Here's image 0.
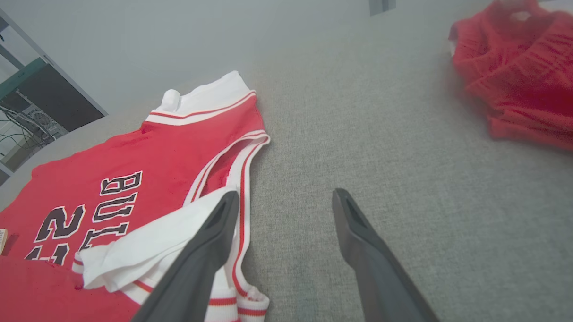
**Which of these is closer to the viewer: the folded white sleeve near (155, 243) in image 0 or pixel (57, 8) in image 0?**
The folded white sleeve near (155, 243) in image 0.

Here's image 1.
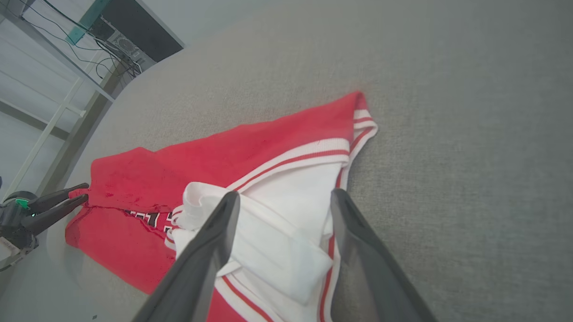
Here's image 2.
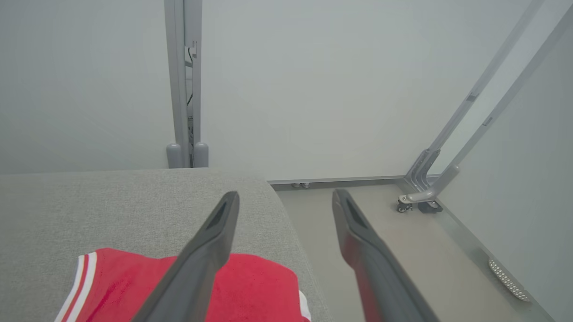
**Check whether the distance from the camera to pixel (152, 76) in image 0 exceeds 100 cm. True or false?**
False.

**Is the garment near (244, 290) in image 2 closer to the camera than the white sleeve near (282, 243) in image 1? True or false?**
False.

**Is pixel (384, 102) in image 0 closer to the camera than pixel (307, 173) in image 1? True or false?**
False.

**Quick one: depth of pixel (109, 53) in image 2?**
Roughly 45.2 cm.

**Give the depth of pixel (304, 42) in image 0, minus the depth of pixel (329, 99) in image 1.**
14.4 cm.

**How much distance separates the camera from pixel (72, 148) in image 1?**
Roughly 149.0 cm.

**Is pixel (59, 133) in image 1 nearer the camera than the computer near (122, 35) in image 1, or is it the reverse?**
The computer near (122, 35) in image 1.

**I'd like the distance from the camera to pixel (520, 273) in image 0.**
Roughly 11.2 cm.

